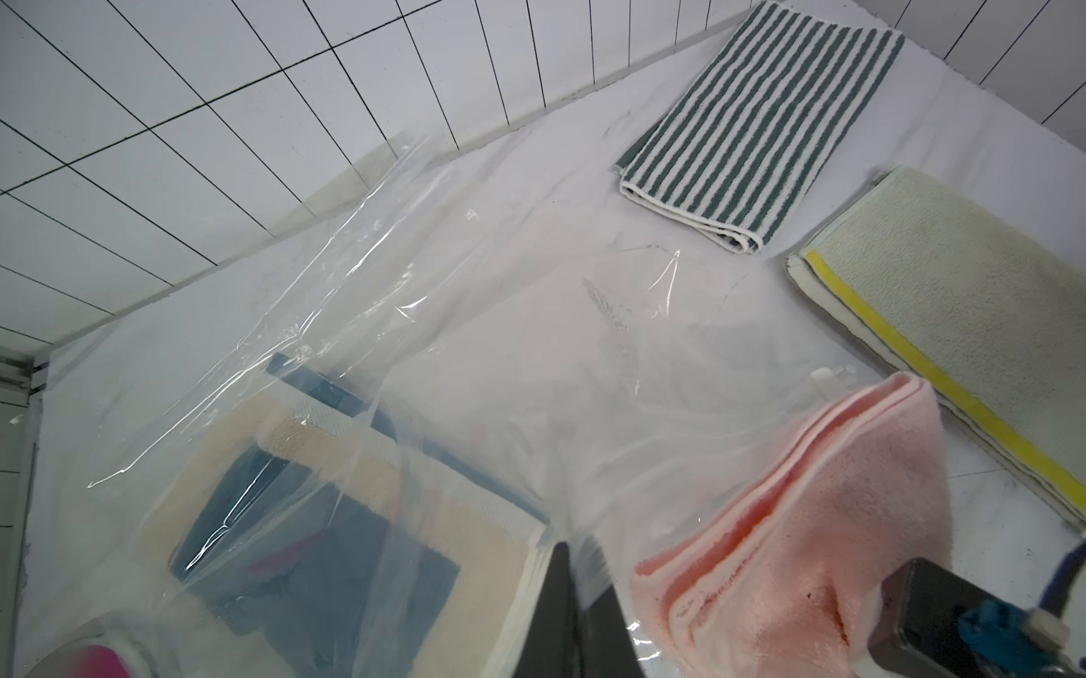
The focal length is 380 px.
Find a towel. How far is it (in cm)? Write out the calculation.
Location: (725, 165)
Edge pixels: (702, 72), (826, 159)
Span in the image = sqrt((826 - 702)^2 + (159 - 72)^2) = 151 px
True span: about 17.7 cm
Depth = focal length * true span / span in the image = 380 * 17.7 / 151 = 44.5 cm
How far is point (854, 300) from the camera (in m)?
0.334
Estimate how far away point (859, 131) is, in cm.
41.1
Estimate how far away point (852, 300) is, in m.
0.334
